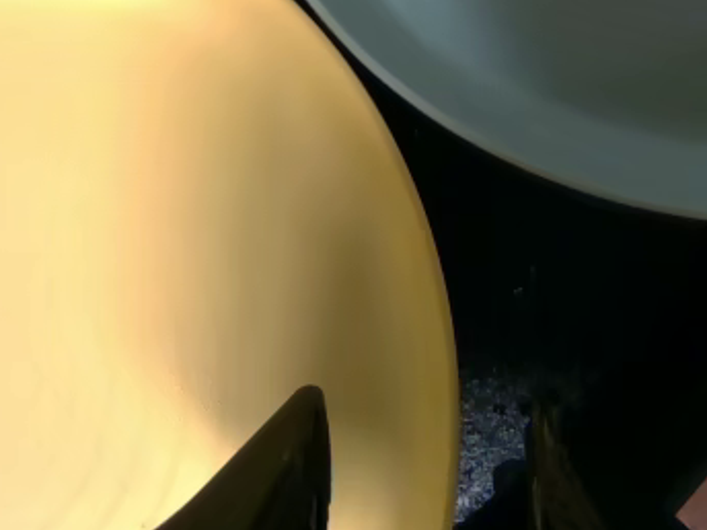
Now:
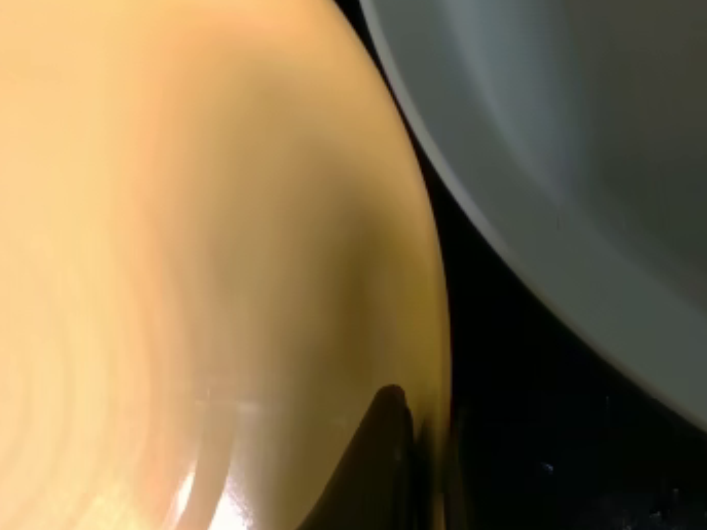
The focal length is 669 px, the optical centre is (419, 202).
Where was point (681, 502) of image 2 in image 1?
[537, 275]
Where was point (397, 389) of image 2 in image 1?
on the gripper
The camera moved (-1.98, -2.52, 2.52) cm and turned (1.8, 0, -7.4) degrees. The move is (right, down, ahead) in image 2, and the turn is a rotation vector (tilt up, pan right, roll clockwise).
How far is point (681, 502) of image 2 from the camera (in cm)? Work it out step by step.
Same point in image 1: (537, 275)
Lens distortion: small
Corrected for the turn = (537, 275) rotated by (-1.8, 0, 7.4) degrees = (526, 311)
Disparity in y = 311 − 502 = -191 px
Pixels from centre = 311 − 202 = 109 px
Depth = (focal length × move down − pixels from centre × move ahead) ÷ disparity = (669 × (-2.52) − 109 × 2.52) ÷ (-191) = (-1685.88 − 274.68) ÷ (-191) = -1960.56 ÷ (-191) = 10.3 cm
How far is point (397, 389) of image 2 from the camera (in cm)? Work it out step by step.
Same point in image 1: it moves with the camera, so can't triangulate
Depth ≈ 9.1 cm
